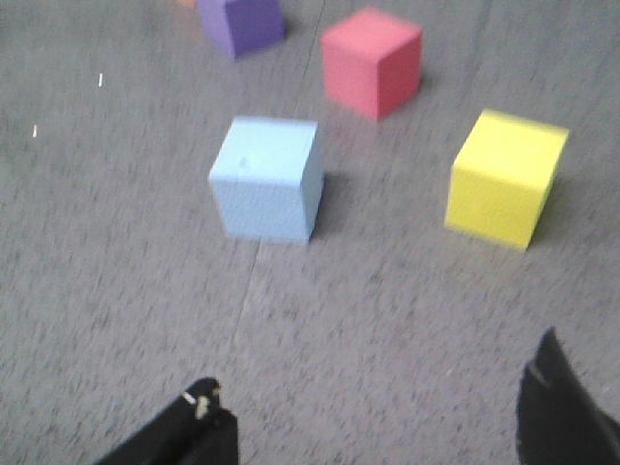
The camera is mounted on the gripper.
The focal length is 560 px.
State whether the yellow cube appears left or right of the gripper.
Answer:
Confirmed: right.
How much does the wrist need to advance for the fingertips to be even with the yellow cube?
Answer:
The yellow cube: 0.249 meters.
